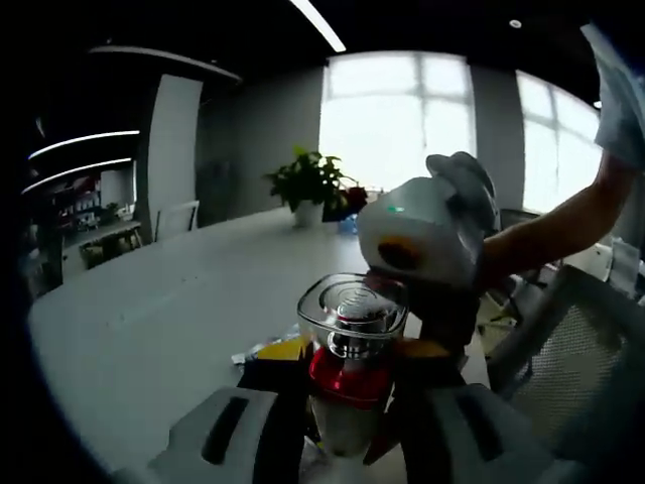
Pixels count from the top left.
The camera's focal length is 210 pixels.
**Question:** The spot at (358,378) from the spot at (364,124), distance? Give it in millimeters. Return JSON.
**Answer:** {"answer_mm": 2364}

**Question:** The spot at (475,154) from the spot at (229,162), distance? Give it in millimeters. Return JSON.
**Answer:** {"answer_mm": 2987}

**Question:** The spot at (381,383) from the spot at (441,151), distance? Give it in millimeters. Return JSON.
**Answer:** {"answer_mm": 2289}

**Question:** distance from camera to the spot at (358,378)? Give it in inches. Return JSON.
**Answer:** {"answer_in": 3.2}

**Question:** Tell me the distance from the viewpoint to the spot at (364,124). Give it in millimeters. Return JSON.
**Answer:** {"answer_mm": 1995}

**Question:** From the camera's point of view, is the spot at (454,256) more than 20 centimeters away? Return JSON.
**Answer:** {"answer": false}

